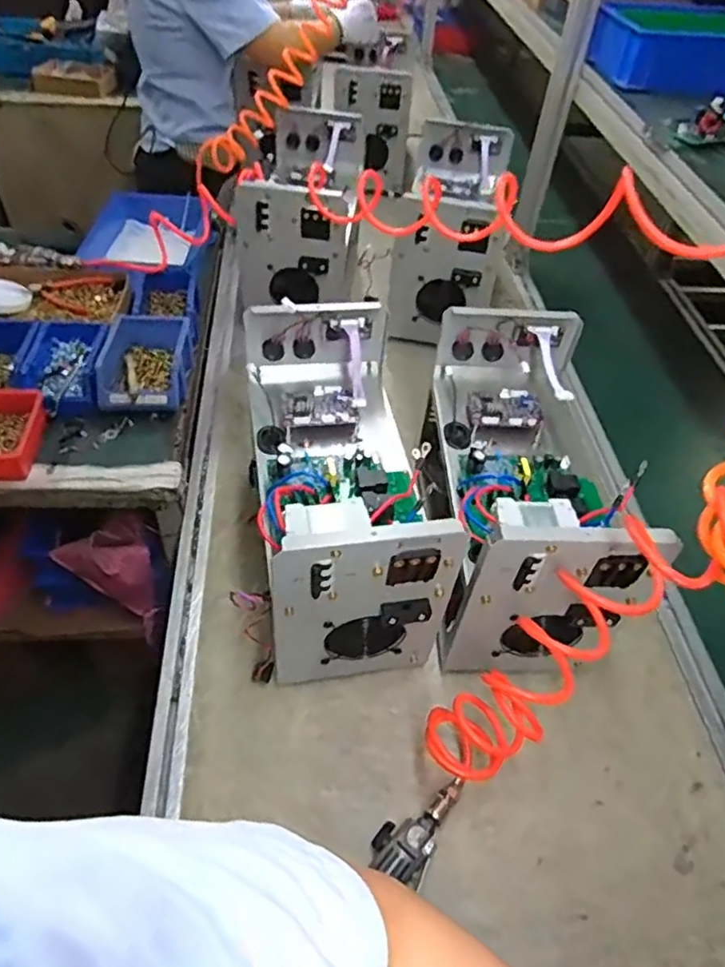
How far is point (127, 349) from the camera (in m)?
0.974
